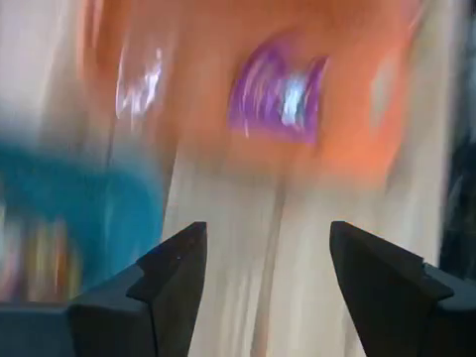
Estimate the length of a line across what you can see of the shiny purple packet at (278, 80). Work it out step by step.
True size ≈ 7.0 cm
Edge pixels: (271, 131), (284, 43)
Size in pixels = √((284 − 271)² + (131 − 43)²) = 89 px
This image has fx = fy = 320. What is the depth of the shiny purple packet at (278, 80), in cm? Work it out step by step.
Depth = focal length × true size / size in pixels = 320 × 7.0 / 89 = 25.2 cm
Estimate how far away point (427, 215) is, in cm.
34.6
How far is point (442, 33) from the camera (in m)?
0.36
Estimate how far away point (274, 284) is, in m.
0.26
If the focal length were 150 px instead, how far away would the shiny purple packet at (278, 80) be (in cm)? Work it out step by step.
Depth = focal length × true size / size in pixels = 150 × 7.0 / 89 = 11.8 cm
